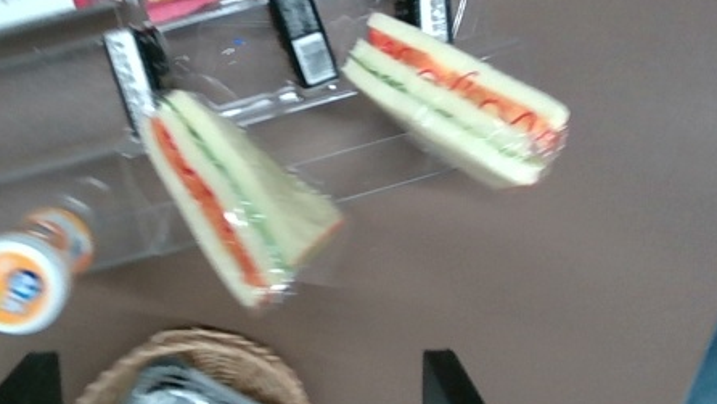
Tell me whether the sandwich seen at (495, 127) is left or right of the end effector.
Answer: right
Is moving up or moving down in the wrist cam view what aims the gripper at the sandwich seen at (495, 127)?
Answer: up
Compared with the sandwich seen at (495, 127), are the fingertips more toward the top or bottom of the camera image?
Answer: bottom
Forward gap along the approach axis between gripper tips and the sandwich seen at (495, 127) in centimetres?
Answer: 19.5
